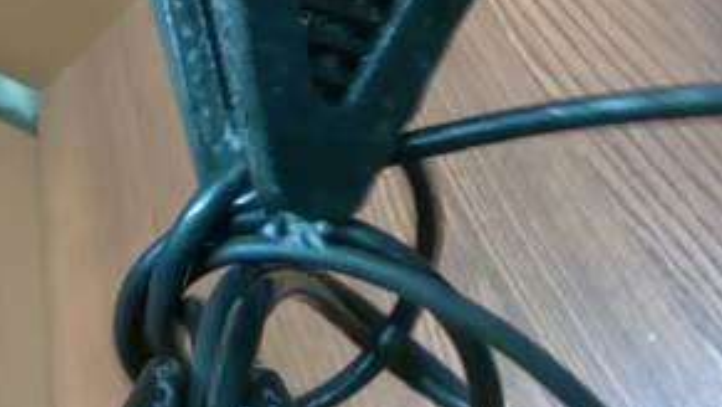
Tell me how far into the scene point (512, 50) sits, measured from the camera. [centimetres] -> 58.8
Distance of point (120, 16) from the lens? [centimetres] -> 93.4
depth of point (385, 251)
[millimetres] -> 116
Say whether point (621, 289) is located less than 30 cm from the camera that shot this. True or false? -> false
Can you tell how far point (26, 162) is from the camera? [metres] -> 0.922
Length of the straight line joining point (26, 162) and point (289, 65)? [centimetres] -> 90.5
